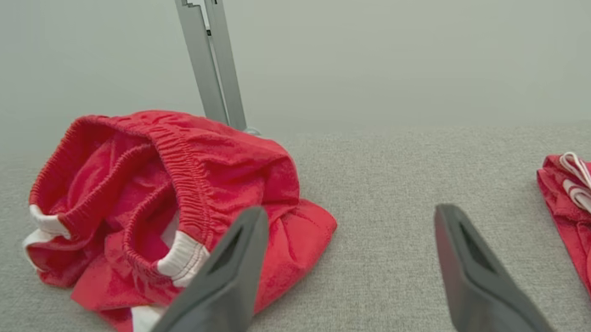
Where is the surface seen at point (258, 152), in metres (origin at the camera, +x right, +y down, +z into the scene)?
(-0.022, -0.008, 0.263)

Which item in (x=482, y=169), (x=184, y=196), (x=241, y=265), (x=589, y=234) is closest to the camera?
(x=241, y=265)

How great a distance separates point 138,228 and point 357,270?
0.421 feet

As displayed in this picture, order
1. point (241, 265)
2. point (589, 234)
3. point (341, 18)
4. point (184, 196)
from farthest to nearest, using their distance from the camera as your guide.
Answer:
point (341, 18)
point (589, 234)
point (184, 196)
point (241, 265)

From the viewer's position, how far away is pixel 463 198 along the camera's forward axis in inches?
12.25

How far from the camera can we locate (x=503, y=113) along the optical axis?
2.520 feet

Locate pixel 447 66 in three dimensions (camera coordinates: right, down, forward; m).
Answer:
(0.272, -0.178, 0.736)

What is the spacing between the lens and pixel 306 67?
29.90 inches

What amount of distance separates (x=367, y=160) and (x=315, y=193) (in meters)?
0.075

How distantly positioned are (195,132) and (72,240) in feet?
0.306

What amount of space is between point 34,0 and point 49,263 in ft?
2.194

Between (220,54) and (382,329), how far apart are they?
2.111 feet

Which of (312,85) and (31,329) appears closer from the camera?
(31,329)

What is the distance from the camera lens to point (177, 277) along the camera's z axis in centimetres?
20.9

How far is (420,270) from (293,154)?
0.194 m

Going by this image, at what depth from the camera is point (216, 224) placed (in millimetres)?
223

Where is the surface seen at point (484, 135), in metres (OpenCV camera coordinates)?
(0.195, -0.032, 0.418)

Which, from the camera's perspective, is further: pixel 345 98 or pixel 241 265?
pixel 345 98

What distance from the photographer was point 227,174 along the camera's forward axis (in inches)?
9.90

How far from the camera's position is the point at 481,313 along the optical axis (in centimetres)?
7.3

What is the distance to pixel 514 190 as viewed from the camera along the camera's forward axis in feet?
1.027

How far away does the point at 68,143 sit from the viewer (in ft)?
0.875

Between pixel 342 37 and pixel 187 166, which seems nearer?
pixel 187 166
